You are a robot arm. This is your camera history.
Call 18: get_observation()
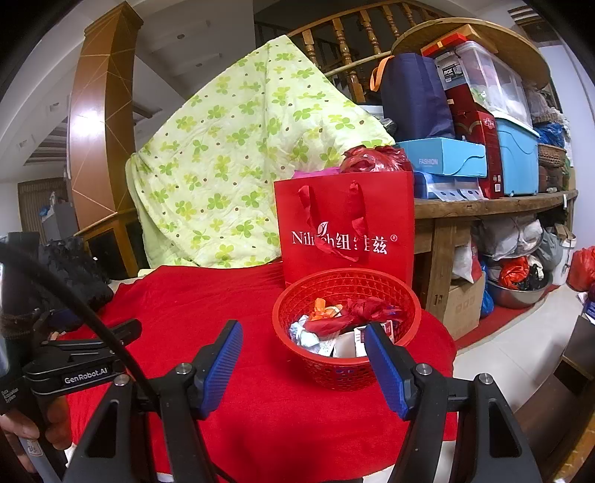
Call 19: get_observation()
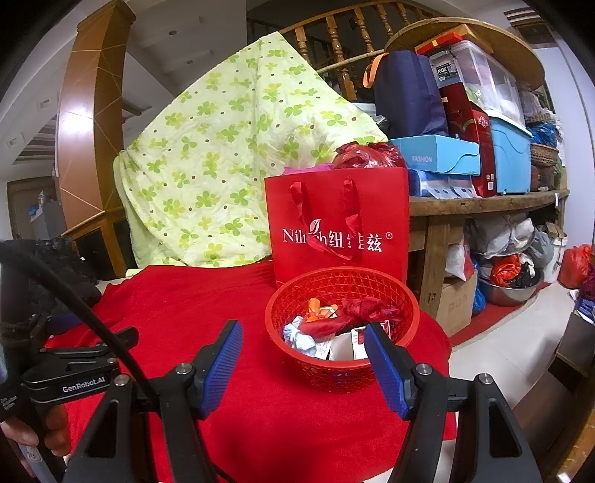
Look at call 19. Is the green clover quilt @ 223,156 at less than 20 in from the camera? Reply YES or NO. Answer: NO
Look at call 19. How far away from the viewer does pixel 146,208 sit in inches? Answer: 40.1
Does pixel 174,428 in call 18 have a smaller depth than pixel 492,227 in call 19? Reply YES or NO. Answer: YES
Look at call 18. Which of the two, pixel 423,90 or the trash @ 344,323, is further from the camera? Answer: pixel 423,90
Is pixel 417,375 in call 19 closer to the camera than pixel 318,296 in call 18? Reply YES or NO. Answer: YES
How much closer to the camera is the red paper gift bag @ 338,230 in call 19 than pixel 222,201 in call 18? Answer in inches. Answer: 27.3
